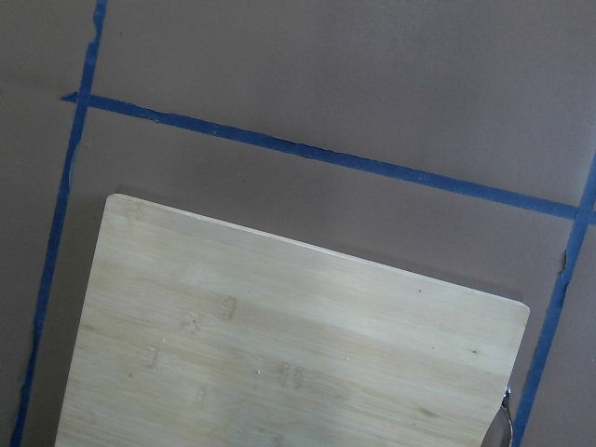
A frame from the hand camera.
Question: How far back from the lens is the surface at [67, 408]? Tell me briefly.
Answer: Close to 0.358 meters.

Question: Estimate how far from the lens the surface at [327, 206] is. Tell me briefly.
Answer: Around 0.343 meters.

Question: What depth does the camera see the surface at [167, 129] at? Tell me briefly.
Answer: The depth is 0.351 meters.

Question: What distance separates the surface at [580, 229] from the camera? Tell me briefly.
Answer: The camera is 0.328 meters from the surface at [580, 229].

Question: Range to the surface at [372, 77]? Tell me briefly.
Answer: Roughly 0.335 meters.

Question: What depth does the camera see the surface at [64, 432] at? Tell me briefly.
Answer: About 0.360 meters.

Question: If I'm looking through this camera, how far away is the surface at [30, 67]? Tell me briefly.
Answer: Depth: 0.358 meters.

